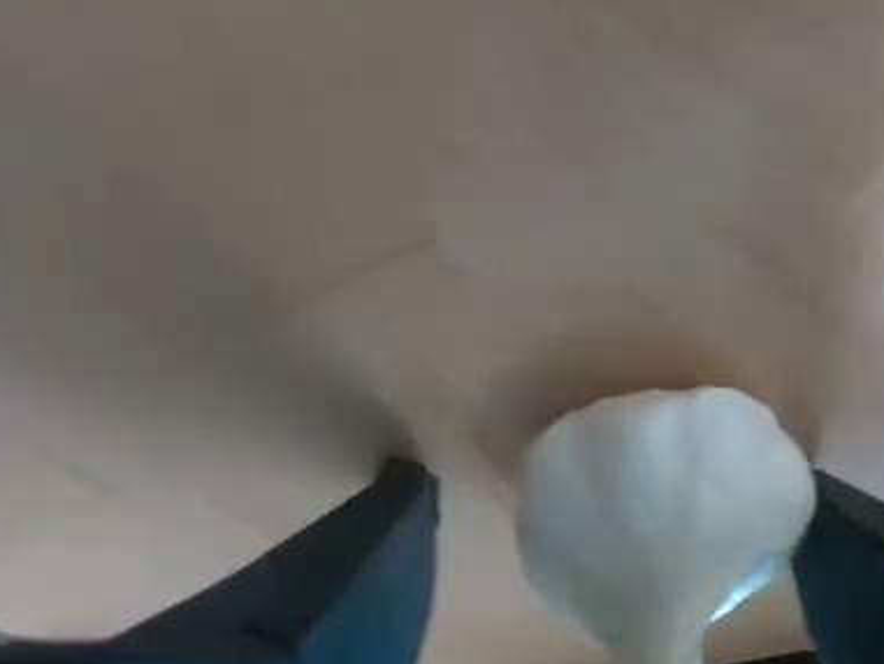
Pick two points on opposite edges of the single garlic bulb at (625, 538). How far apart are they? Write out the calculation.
Real size ~ 3.0 cm
Opposite edges: (519, 485), (746, 599)
Apparent size = sqrt((746 - 519)**2 + (599 - 485)**2) = 254 px
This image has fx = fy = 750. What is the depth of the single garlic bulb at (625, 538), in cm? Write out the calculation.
Depth = focal length * real size / apparent size = 750 * 3.0 / 254 = 8.9 cm
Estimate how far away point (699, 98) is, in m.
0.065
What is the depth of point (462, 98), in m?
0.065
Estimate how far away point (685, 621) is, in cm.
8.3
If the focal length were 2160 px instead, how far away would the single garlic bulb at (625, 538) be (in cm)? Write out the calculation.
Depth = focal length * real size / apparent size = 2160 * 3.0 / 254 = 25.5 cm
